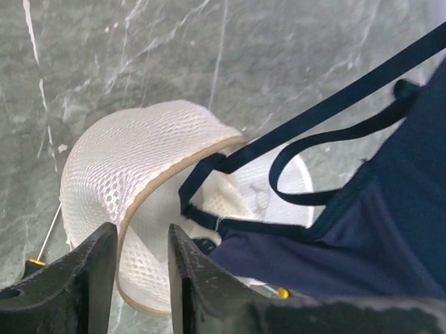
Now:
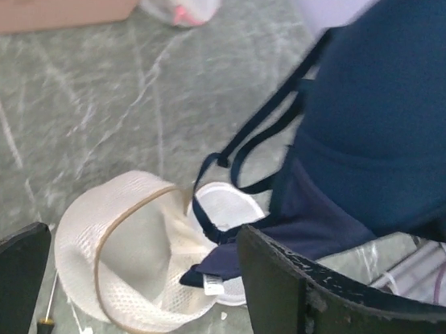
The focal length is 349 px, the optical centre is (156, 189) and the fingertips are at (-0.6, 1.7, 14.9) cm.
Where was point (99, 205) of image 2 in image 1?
[136, 140]
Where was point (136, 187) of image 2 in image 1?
[192, 127]
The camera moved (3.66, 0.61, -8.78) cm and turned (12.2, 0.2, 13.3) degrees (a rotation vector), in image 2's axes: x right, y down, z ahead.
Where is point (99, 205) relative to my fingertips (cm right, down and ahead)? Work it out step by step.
Match in image 1: (136, 140)
Lens distortion: small
With the camera's turn undone = (136, 140) rotated by (-12.2, -0.2, -13.3) degrees = (133, 220)
Parallax in x = 133 - 99 = 34 px
Pixels from centre = 133 - 156 = -23 px
Depth = (focal length × move right - pixels from centre × move ahead) / parallax = (349 × 3.66 - (-23) × (-8.78)) / 34 = (1277.34 - 201.94) / 34 = 1075.4 / 34 = 31.6 cm
Right of the camera = (x - centre x) × depth / focal length = (99 - 156) × 31.6 / 349 = -5.2 cm
Down from the camera = (y - centre y) × depth / focal length = (205 - 189) × 31.6 / 349 = 1.4 cm
Offset = (right, down, depth) - fingertips = (-5.2, 1.4, 31.6) - (-0.6, 1.7, 14.9) = (-4.6, -0.3, 16.7) cm
Between the fingers? no
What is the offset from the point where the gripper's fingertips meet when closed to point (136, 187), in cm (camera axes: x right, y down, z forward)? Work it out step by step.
Match in image 1: (192, 127)
Lens distortion: small
With the camera's turn undone = (192, 127) rotated by (-12.2, -0.2, -13.3) degrees = (184, 195)
Parallax in x = 184 - 136 = 48 px
Pixels from centre = 184 - 156 = 28 px
Depth = (focal length × move right - pixels from centre × move ahead) / parallax = (349 × 3.66 - 28 × (-8.78)) / 48 = (1277.34 - (-245.84)) / 48 = 1523.18 / 48 = 31.7 cm
Right of the camera = (x - centre x) × depth / focal length = (136 - 156) × 31.7 / 349 = -1.8 cm
Down from the camera = (y - centre y) × depth / focal length = (187 - 189) × 31.7 / 349 = -0.2 cm
Offset = (right, down, depth) - fingertips = (-1.8, -0.2, 31.7) - (-0.6, 1.7, 14.9) = (-1.2, -1.9, 16.8) cm
Between the fingers? no
